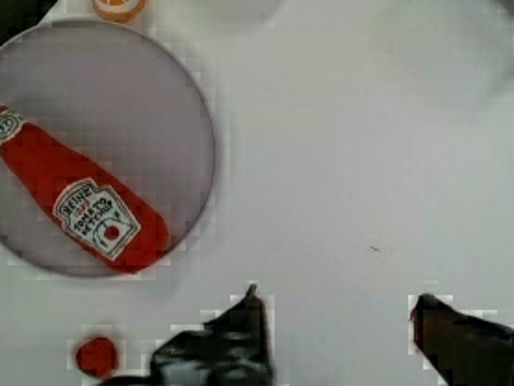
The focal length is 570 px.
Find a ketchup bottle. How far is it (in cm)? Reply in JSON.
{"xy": [75, 201], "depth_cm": 50.9}
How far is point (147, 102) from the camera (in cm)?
56.0
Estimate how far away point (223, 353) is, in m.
0.122
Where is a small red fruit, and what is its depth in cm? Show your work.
Location: (97, 355)
Edge pixels: (75, 357), (117, 357)
Size in pixels = 117 - 75 = 42 px
True size ≈ 4.2 cm
Depth = focal length × true size / size in pixels = 570 × 4.2 / 42 = 57.0 cm
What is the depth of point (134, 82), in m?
0.556
